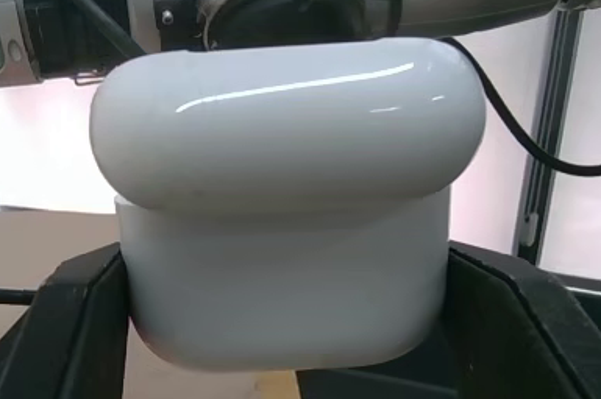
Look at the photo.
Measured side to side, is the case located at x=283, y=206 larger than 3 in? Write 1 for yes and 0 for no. 0
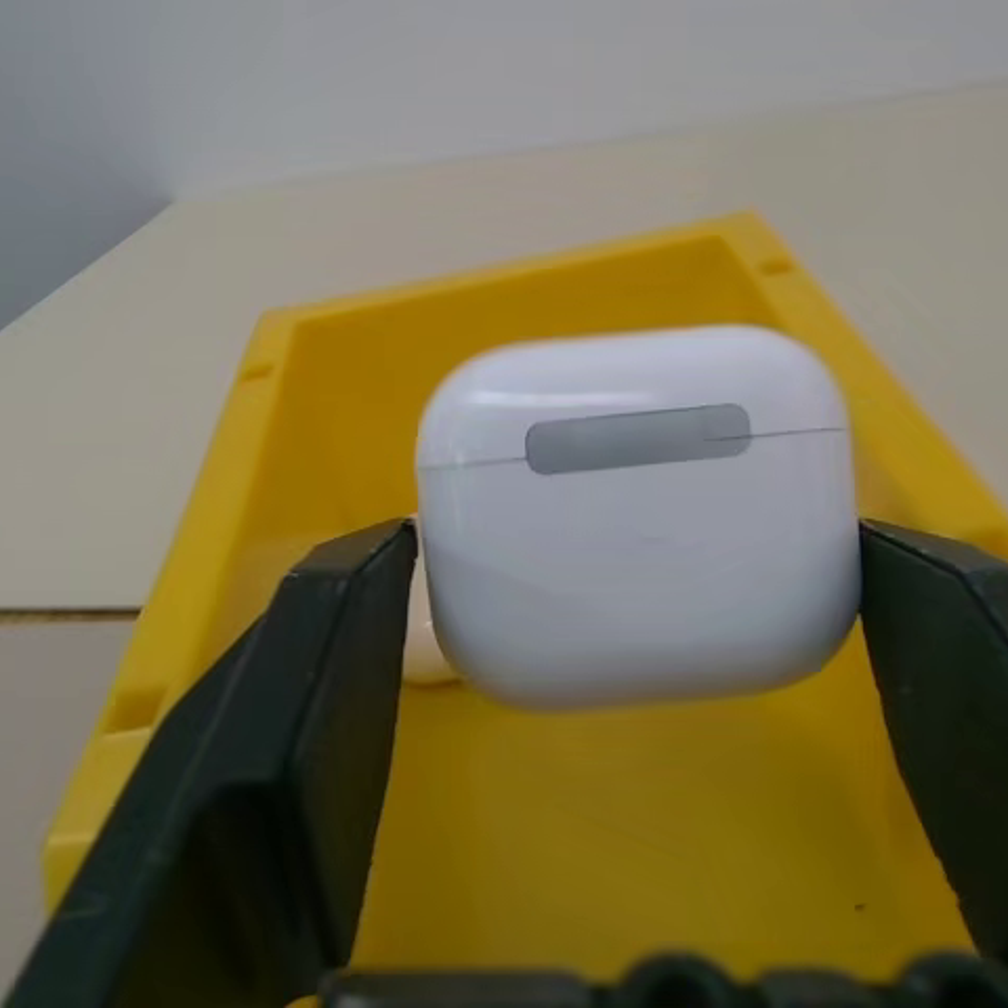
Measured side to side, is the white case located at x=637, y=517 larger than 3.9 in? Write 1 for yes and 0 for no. 0
